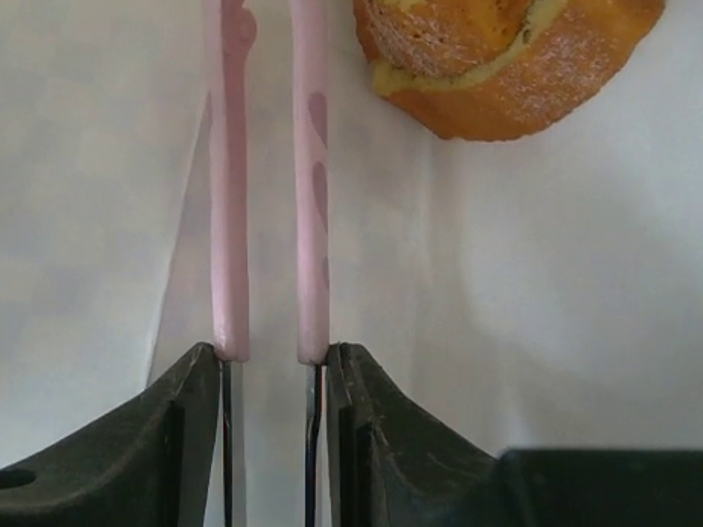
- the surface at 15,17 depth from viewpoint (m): 0.20
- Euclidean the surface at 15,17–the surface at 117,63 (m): 0.04
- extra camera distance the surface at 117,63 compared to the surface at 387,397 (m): 0.11
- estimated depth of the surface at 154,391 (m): 0.10
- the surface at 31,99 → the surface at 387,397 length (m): 0.17
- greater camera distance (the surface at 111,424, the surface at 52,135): surface at 52,135
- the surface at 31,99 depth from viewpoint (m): 0.20
